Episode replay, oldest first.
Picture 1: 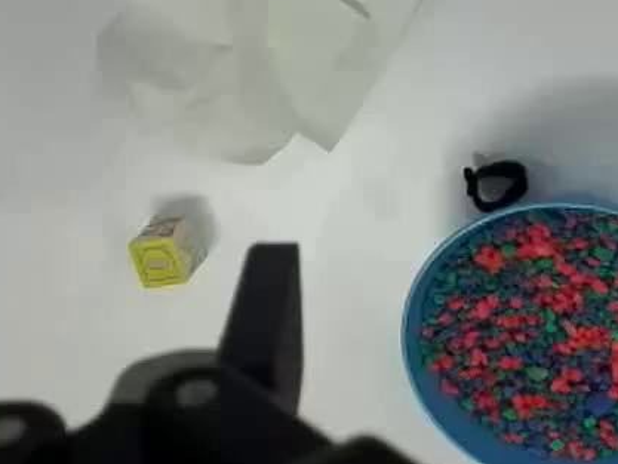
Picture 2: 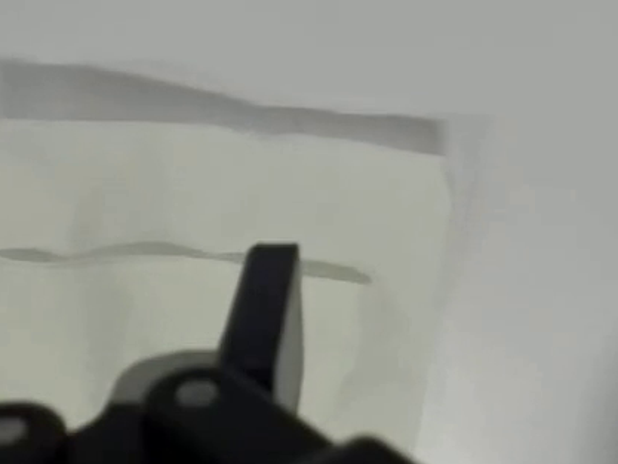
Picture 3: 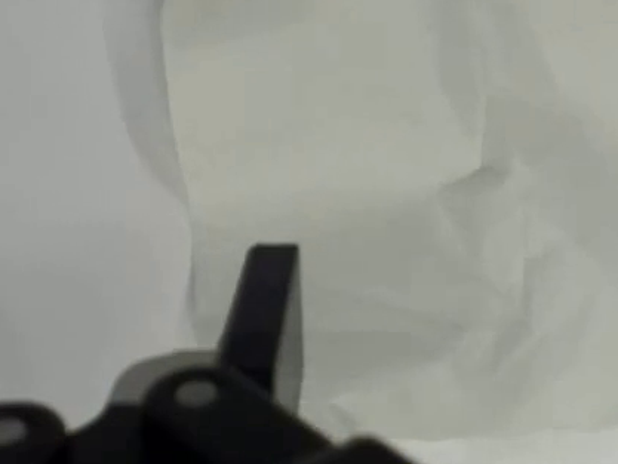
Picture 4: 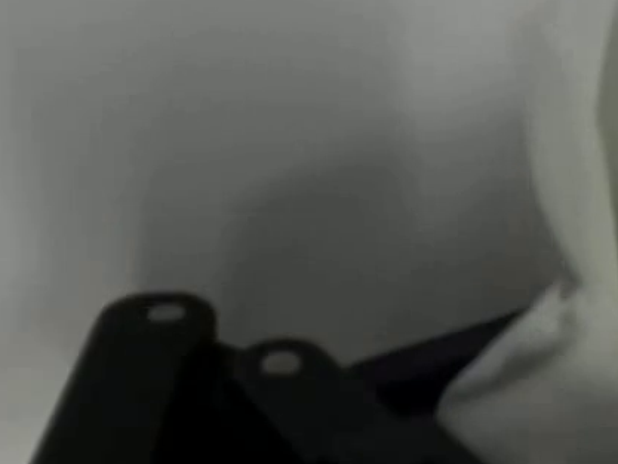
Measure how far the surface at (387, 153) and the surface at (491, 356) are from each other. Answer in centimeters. 3.9 centimetres.
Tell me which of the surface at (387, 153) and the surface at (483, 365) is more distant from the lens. The surface at (387, 153).
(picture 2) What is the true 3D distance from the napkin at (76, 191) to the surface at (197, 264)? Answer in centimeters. 3.6 centimetres.
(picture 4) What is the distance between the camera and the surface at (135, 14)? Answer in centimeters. 14.5 centimetres.
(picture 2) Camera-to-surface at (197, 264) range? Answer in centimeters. 29.0 centimetres.
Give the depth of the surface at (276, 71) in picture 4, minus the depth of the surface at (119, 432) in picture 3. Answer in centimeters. 2.7 centimetres.
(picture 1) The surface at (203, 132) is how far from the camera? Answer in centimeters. 63.4 centimetres.
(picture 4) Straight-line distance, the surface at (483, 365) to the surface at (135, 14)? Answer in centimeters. 6.5 centimetres.
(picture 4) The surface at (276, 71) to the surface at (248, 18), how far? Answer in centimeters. 0.8 centimetres.
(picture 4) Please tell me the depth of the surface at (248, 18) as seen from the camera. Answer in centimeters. 14.6 centimetres.
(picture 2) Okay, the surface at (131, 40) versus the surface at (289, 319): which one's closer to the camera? The surface at (289, 319).
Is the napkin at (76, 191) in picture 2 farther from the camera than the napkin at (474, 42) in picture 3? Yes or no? Yes.
